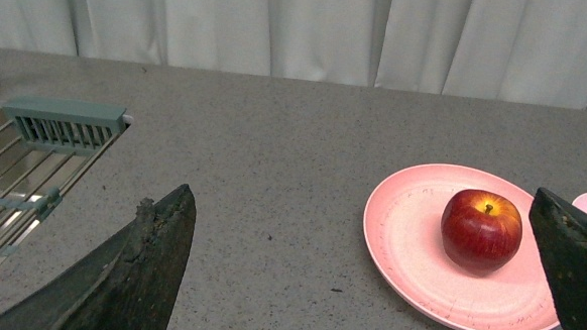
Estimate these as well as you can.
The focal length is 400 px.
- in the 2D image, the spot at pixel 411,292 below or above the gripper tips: below
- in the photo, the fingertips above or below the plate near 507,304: above
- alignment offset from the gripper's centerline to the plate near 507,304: 17 cm right and 28 cm down
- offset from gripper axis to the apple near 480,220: 14 cm right and 21 cm down
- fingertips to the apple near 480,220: 33 cm
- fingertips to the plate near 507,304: 37 cm
